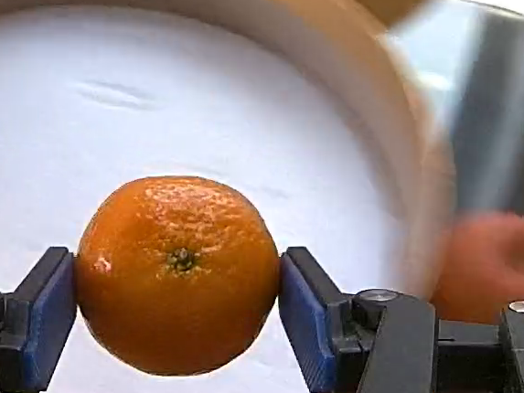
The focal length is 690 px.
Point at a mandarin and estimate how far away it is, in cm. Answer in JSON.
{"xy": [176, 276], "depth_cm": 11.8}
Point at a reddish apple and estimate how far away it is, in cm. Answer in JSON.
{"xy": [510, 276], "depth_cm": 25.8}
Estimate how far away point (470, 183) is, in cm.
42.5
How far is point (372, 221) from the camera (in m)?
0.346
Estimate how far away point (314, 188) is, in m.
0.365
